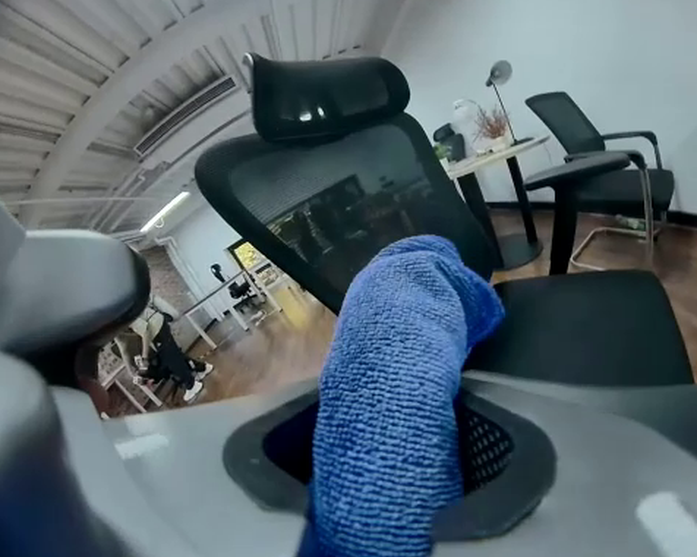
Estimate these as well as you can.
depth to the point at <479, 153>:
114.9 cm.
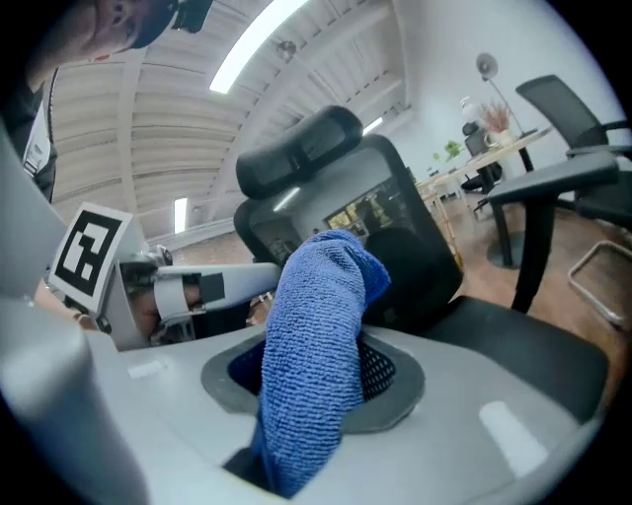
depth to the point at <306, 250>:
8.9 cm.
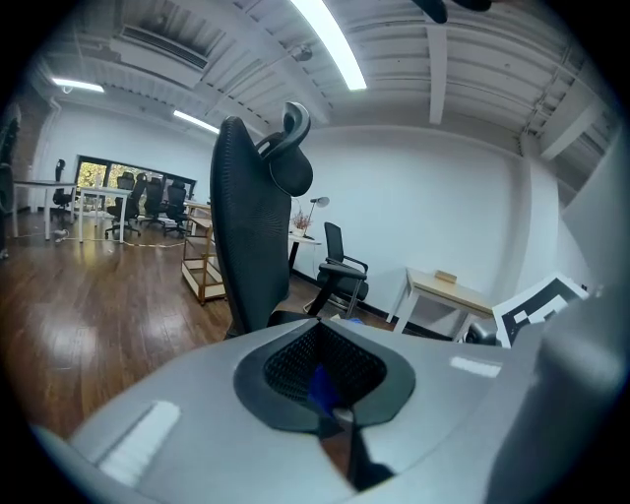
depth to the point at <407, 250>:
166.9 cm.
